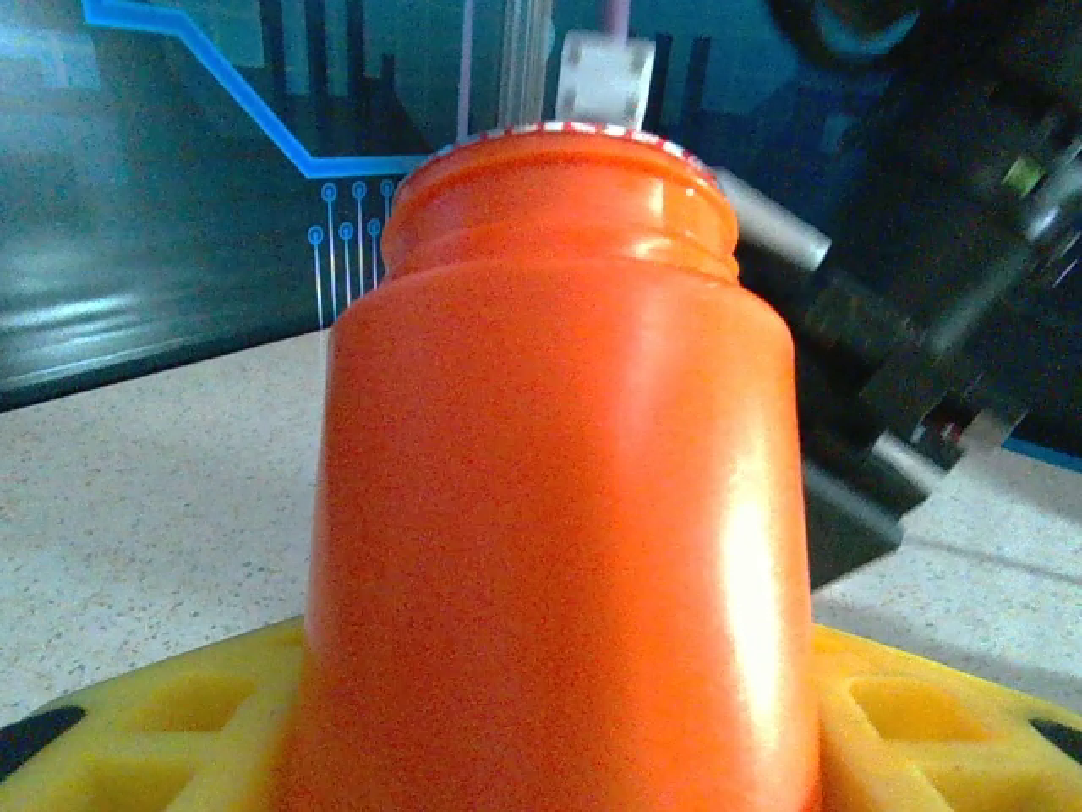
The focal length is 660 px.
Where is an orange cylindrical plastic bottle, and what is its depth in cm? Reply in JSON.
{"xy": [562, 608], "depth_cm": 5.0}
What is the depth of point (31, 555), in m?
0.328
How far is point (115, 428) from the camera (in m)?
0.444
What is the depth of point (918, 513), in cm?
44.9
